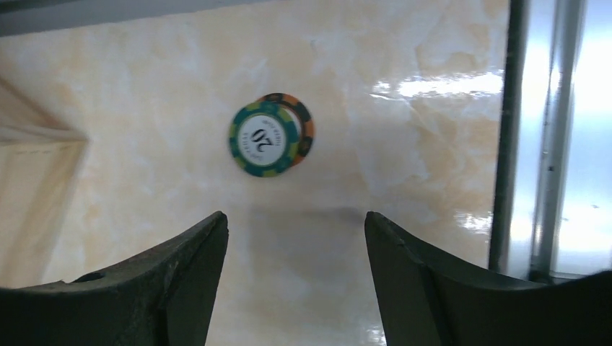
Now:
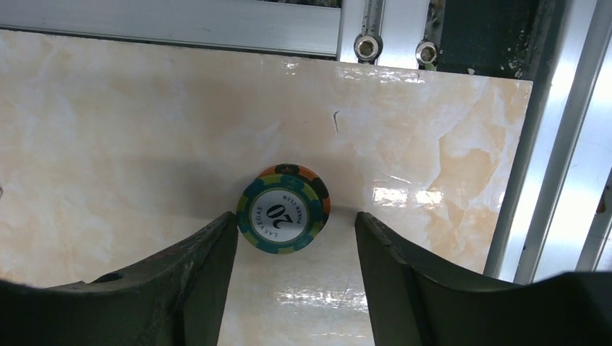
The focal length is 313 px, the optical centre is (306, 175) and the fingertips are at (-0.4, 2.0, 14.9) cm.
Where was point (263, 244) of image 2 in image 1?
[250, 167]
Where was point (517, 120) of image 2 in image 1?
[500, 13]
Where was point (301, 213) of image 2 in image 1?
[279, 135]
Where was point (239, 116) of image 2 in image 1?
[235, 58]
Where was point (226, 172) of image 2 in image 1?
[230, 107]
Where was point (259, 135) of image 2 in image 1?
[252, 71]
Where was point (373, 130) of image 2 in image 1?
[348, 51]
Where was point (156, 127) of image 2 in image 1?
[179, 78]
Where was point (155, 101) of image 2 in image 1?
[178, 57]
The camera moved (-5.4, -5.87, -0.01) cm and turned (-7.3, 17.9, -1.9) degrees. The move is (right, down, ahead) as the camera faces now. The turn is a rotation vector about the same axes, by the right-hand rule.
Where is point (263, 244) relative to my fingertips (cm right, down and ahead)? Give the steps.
Match in image 1: (250, 167)
Lens distortion: small
Without the rotation = (250, 167) rotated by (7.3, -17.9, 1.9) degrees = (139, 119)
Disparity in y = 119 - 244 = -125 px
Pixels from centre = 119 - 175 = -56 px
Depth = (focal length * move down - pixels from centre * move ahead) / disparity = (313 * (-5.87) - (-56) * (-0.01)) / (-125) = (-1837.31 - 0.56) / (-125) = -1837.87 / (-125) = 14.7 cm
Right of the camera = (x - centre x) * depth / focal length = (263 - 306) * 14.7 / 313 = -2.0 cm
Down from the camera = (y - centre y) * depth / focal length = (244 - 175) * 14.7 / 313 = 3.2 cm
From the fingertips = (right, down, depth) - fingertips = (-2.0, 3.2, 14.7) - (-0.4, 2.0, 14.9) = (-1.6, 1.2, -0.2) cm
Is that point where the fingertips would close? yes
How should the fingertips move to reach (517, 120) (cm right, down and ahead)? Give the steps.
Match in image 1: (500, 13)
Lens distortion: small
Without the rotation = (500, 13) rotated by (7.3, -17.9, 1.9) degrees = (397, -10)
Disparity in y = -10 - 120 = -130 px
Pixels from centre = -10 - 175 = -185 px
Depth = (focal length * move down - pixels from centre * move ahead) / disparity = (313 * (-5.87) - (-185) * (-0.01)) / (-130) = (-1837.31 - 1.85) / (-130) = -1839.16 / (-130) = 14.1 cm
Right of the camera = (x - centre x) * depth / focal length = (517 - 306) * 14.1 / 313 = 9.5 cm
Down from the camera = (y - centre y) * depth / focal length = (120 - 175) * 14.1 / 313 = -2.5 cm
From the fingertips = (right, down, depth) - fingertips = (9.5, -2.5, 14.1) - (-0.4, 2.0, 14.9) = (9.9, -4.5, -0.8) cm
Is that point where the fingertips would close? no
